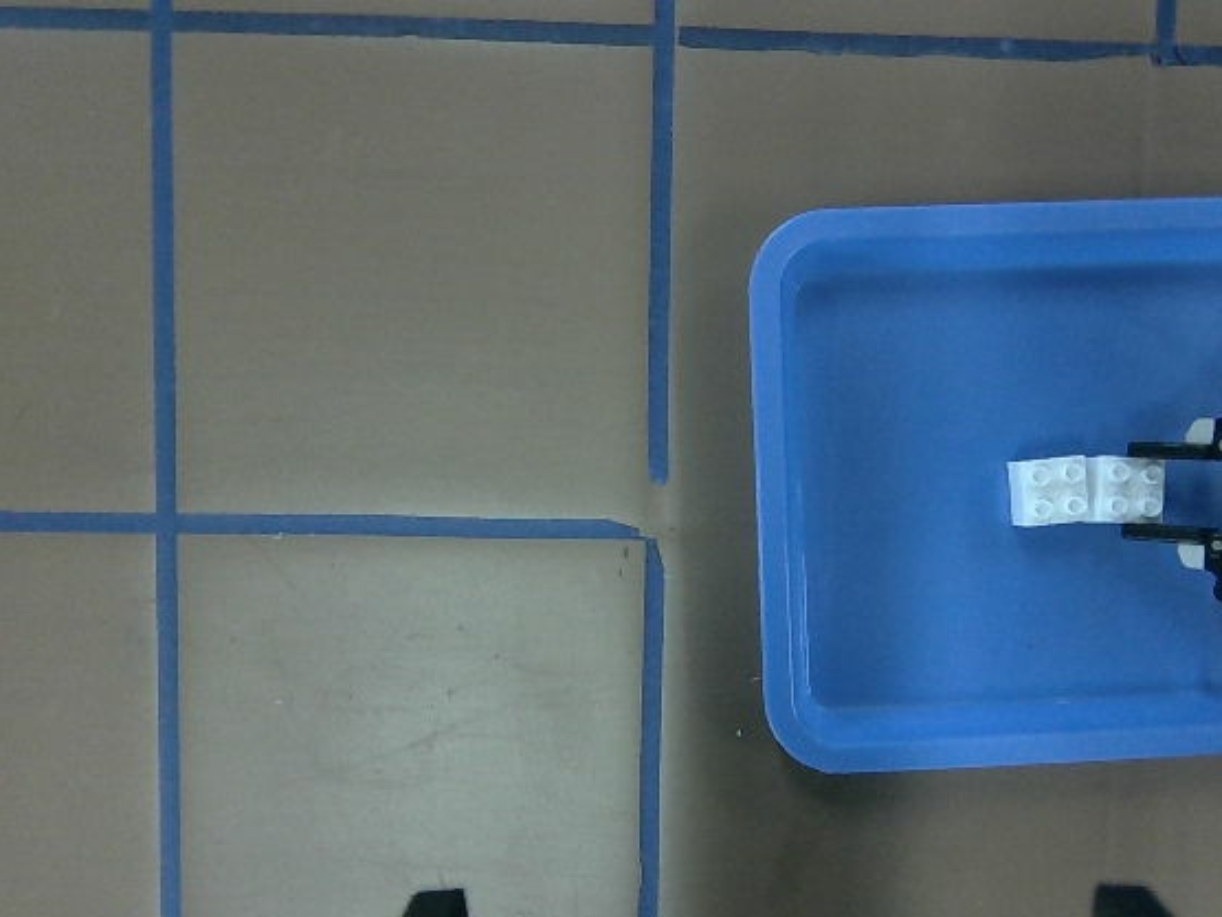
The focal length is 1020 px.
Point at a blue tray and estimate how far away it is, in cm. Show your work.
Pixel: (943, 341)
Opposite edges: (1067, 204), (1088, 760)
Span in pixels = sqrt((1088 - 1067)**2 + (760 - 204)**2) = 556 px
Real span ~ 26.5 cm
Distance from the camera = focal length * real span / span in pixels = 1020 * 26.5 / 556 = 48.6 cm
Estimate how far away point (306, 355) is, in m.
0.500
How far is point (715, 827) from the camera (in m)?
0.522
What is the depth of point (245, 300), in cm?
49.7
